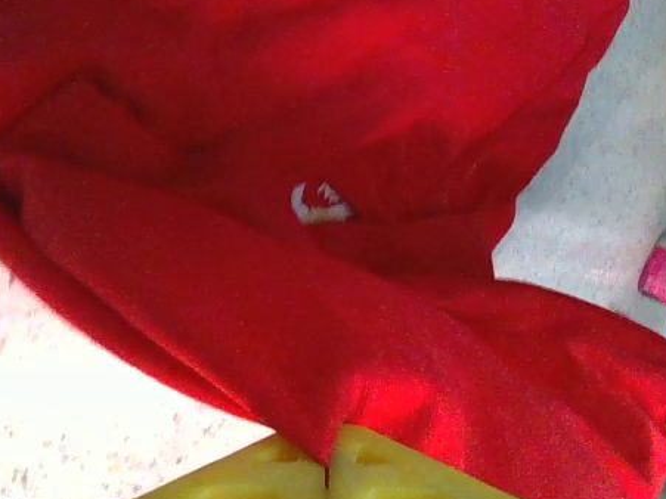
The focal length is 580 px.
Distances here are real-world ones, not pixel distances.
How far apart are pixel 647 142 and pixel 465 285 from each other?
31.4cm

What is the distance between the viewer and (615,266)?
0.494 metres

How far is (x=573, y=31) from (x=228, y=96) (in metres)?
0.226

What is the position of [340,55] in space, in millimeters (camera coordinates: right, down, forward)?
(3, -80, 238)

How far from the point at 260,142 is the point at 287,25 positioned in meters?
0.046

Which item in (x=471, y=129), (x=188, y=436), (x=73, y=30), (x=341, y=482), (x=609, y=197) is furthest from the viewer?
(x=609, y=197)

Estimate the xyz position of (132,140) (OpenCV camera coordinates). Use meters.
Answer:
(-0.066, -0.036, 0.187)

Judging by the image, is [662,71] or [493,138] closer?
[493,138]

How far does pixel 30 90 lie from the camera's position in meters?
0.172

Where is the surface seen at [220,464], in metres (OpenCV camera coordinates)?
(-0.015, 0.029, 0.076)

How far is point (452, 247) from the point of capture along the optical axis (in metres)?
0.311

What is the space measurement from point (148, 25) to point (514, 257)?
0.932 feet

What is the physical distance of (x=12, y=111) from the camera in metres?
0.172

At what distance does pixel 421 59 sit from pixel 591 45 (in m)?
0.140

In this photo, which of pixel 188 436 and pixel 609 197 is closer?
pixel 188 436

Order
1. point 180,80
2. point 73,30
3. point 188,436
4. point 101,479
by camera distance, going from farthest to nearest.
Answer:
1. point 188,436
2. point 101,479
3. point 180,80
4. point 73,30

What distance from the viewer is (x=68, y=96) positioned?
0.581 ft

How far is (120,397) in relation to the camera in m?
0.233

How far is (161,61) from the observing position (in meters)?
0.192

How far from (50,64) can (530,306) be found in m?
0.203

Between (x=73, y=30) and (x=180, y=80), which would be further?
(x=180, y=80)

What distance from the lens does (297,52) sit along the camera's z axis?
0.224 meters

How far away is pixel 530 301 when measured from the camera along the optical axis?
0.812ft
